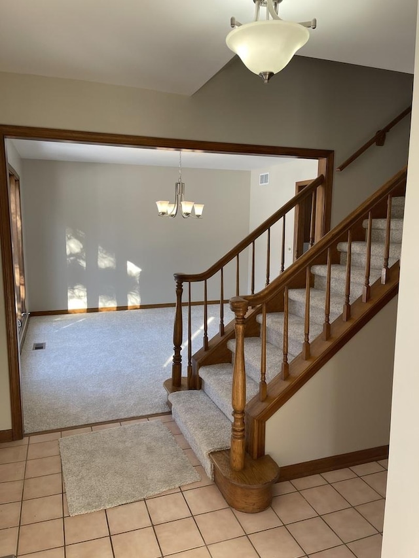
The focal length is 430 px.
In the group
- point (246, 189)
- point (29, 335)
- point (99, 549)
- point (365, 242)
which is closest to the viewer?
point (99, 549)

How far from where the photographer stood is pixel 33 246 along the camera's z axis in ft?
22.5

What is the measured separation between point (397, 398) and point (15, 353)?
257cm

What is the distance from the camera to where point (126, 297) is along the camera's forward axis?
7.50 m

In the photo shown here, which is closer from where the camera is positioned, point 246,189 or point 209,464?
point 209,464

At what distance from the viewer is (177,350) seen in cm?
351

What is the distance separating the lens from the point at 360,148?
3.68 metres

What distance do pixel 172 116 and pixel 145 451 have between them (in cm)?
236

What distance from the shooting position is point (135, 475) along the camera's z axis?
2639 mm

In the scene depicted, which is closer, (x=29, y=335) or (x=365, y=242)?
(x=365, y=242)

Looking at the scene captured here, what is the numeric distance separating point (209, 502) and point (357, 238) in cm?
245

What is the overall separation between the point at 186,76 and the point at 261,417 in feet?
7.08

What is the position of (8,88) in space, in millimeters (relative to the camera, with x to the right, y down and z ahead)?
(-1293, -1223, 2779)

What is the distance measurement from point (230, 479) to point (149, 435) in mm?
954

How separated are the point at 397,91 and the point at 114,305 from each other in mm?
5331

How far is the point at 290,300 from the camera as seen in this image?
3605mm

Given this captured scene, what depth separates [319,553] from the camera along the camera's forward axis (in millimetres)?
2059

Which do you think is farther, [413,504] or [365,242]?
[365,242]

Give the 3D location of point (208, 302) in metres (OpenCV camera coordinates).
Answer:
(-0.02, 0.43, 7.96)

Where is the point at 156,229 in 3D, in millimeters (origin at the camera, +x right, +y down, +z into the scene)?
(-921, -859, 7469)

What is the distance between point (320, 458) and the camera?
106 inches

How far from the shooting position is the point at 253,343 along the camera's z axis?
336 cm

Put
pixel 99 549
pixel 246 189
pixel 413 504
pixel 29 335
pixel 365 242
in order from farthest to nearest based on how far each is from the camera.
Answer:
pixel 246 189, pixel 29 335, pixel 365 242, pixel 99 549, pixel 413 504
